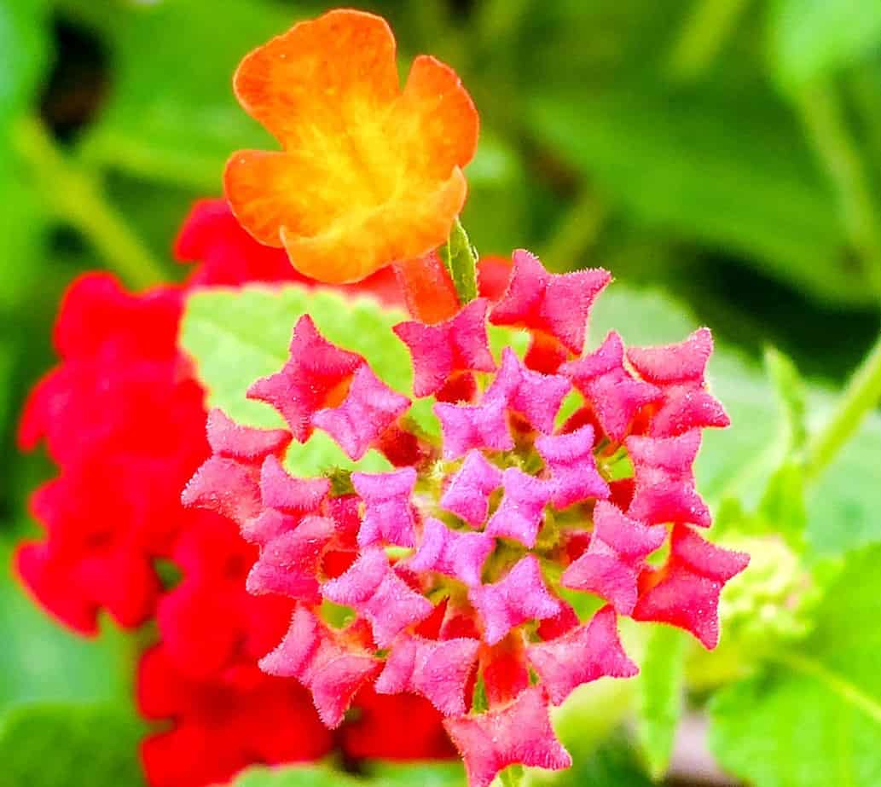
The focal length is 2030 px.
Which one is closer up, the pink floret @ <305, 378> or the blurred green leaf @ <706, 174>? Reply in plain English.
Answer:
Between the blurred green leaf @ <706, 174> and the pink floret @ <305, 378>, the nearer to the camera turns out to be the pink floret.
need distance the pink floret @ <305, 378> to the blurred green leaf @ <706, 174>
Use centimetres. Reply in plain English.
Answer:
Measured point to point, the pink floret @ <305, 378> and the blurred green leaf @ <706, 174> are 7.3 centimeters apart.
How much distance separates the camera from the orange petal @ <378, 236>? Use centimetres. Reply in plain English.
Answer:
The range from the camera to the orange petal @ <378, 236> is 6.3 centimeters.
